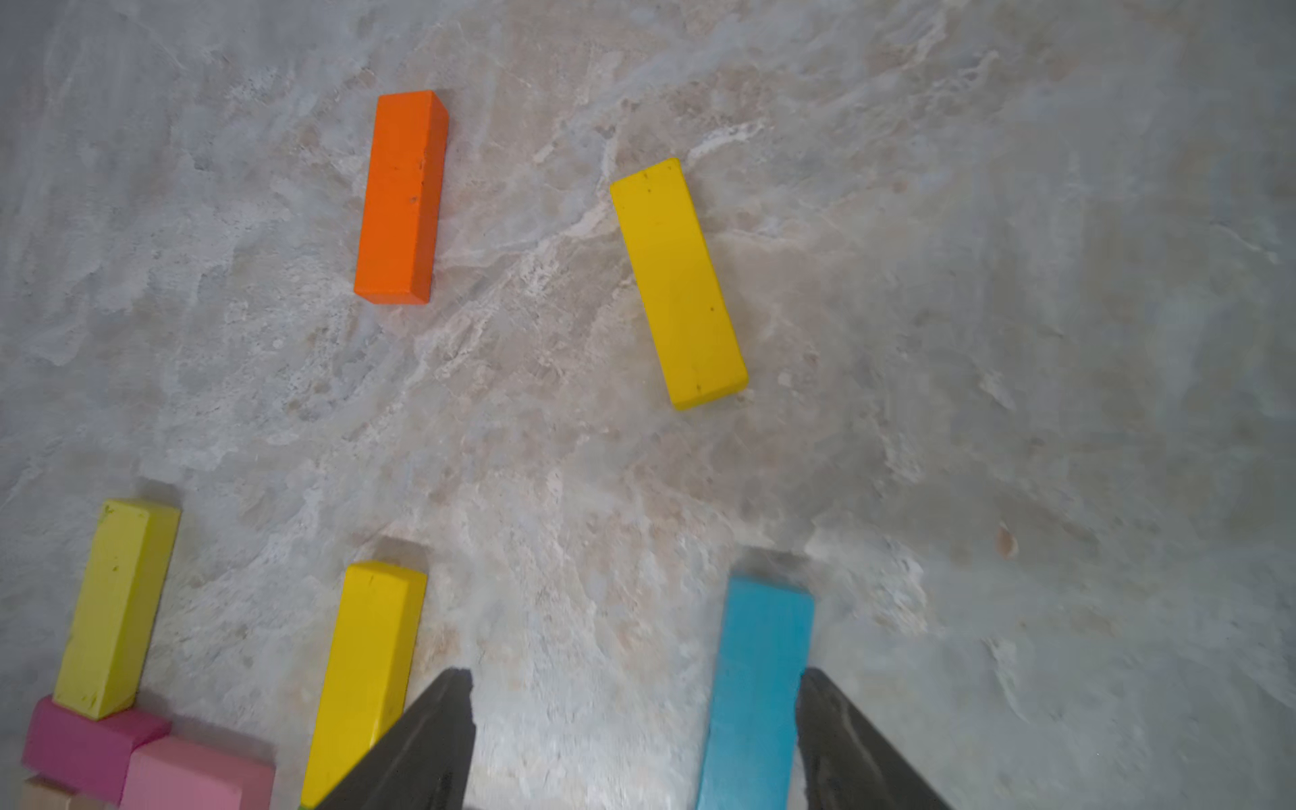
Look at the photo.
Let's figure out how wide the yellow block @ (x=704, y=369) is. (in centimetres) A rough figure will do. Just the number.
3
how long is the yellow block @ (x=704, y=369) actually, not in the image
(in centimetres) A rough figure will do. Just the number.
9
